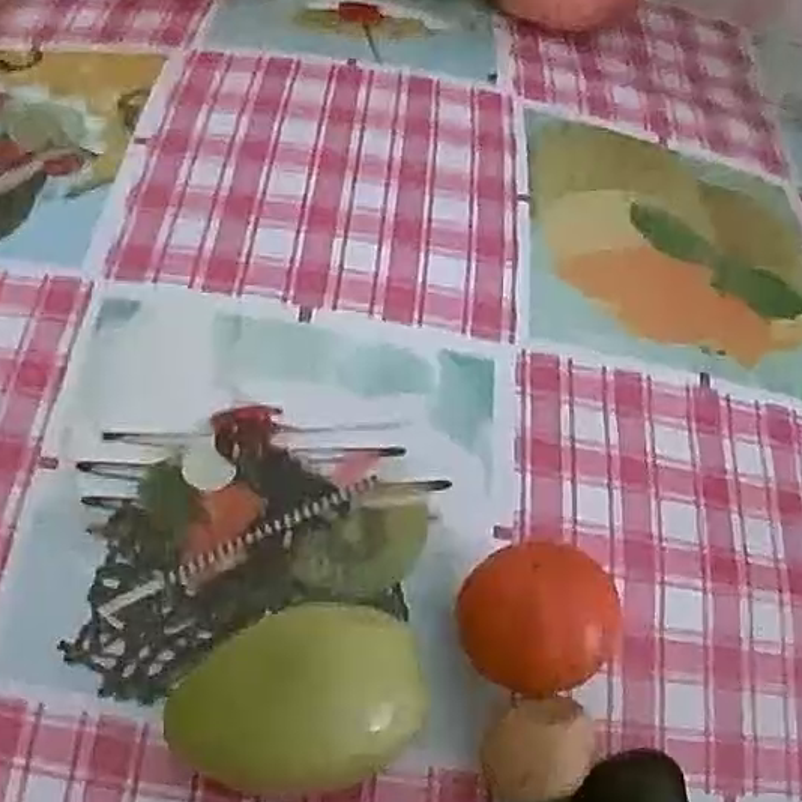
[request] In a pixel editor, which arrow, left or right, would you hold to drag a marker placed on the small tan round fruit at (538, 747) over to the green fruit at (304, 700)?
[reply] left
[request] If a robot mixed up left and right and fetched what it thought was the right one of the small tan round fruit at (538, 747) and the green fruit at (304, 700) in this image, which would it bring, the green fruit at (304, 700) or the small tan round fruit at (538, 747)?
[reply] the green fruit
